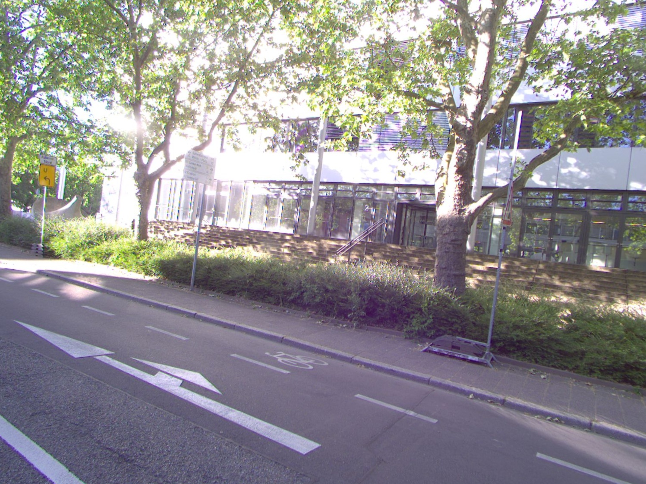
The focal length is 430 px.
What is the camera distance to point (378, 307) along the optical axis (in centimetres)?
887

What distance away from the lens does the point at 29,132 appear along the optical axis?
20.3 meters

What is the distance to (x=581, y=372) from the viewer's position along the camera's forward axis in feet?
22.5

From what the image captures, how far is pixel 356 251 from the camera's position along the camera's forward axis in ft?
58.3

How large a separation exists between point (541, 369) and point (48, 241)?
16.2m

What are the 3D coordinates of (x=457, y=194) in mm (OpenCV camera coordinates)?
(2727, -919, 8694)

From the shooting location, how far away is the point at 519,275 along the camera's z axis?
14.2 meters

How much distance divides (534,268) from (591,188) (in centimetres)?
607

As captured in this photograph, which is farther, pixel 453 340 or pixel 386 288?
pixel 386 288

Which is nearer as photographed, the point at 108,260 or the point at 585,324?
the point at 585,324

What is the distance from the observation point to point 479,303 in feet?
27.8

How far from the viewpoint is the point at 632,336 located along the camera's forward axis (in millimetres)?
7430

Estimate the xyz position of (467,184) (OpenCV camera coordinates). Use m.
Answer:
(2.93, -1.12, 8.68)

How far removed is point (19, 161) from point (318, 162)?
16.1 m

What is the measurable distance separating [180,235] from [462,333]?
18339mm

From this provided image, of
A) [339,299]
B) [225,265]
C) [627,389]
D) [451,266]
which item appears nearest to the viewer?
[627,389]

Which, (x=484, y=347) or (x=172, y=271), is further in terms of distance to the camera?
(x=172, y=271)

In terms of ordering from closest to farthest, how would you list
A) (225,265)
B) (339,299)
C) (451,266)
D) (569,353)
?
(569,353)
(451,266)
(339,299)
(225,265)

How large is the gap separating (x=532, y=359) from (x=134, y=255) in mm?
11304

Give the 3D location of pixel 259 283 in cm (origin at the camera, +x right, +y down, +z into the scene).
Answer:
(-157, 101, 1057)

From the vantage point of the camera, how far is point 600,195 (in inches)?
853

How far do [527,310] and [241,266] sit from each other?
683cm

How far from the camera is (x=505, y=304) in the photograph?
8674 millimetres
